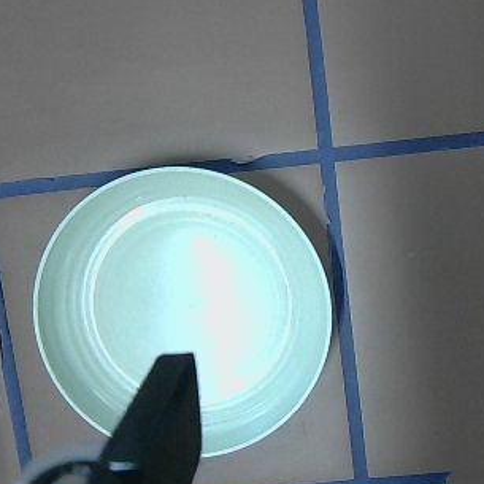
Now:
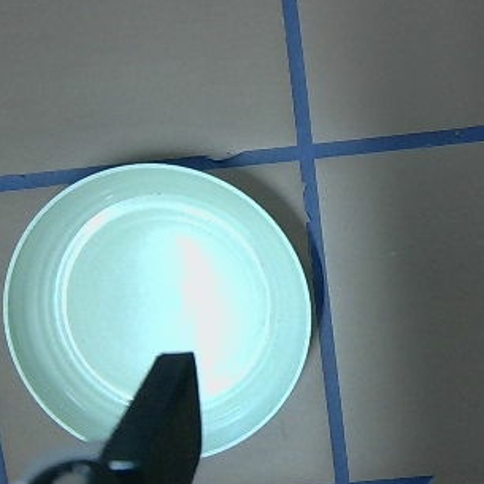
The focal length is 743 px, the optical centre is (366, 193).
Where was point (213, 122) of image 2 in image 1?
[236, 127]
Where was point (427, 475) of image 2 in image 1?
[444, 471]
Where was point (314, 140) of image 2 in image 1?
[335, 143]
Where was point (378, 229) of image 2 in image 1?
[396, 230]
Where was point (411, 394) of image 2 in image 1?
[429, 392]
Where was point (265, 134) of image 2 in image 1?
[287, 137]
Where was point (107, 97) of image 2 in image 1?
[133, 102]
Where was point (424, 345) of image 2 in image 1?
[441, 343]
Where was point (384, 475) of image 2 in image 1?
[402, 471]
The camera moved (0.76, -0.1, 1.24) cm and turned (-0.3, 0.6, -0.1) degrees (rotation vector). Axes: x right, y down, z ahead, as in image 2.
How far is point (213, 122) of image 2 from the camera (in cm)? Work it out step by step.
Same point in image 1: (236, 127)
Lens distortion: small
Corrected for the turn = (236, 127) rotated by (0.3, -0.6, 0.1) degrees = (228, 123)
Shift in x = 228 - 213 = 15 px
Pixels from centre = 228 - 366 = -138 px
Depth = (focal length × move right - pixels from centre × move ahead) / shift = (743 × 0.76 - (-138) × 1.24) / 15 = (564.68 - (-171.12)) / 15 = 735.8 / 15 = 49.1 cm
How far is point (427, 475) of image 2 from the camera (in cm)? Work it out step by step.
Same point in image 1: (444, 471)
Lens distortion: small
Corrected for the turn = (444, 471) rotated by (0.3, -0.6, 0.1) degrees = (436, 466)
Shift in x = 436 - 427 = 9 px, too small to triangulate
Estimated depth ≈ 51.7 cm
